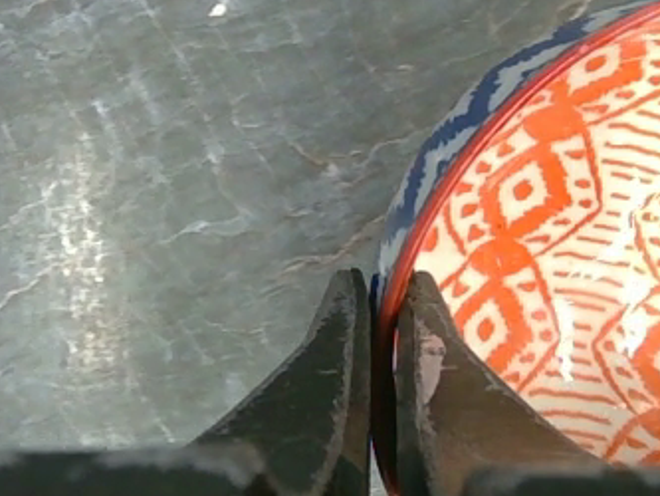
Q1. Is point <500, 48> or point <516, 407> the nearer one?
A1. Point <516, 407>

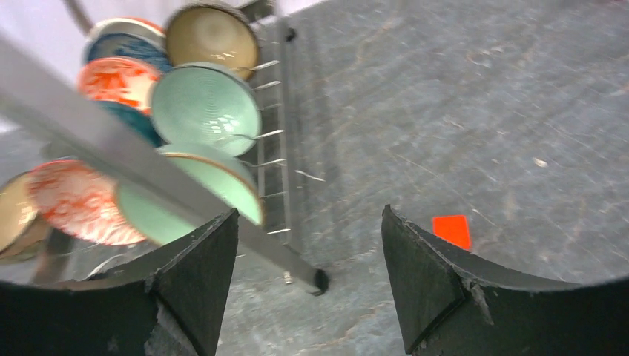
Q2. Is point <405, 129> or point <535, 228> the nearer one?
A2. Point <535, 228>

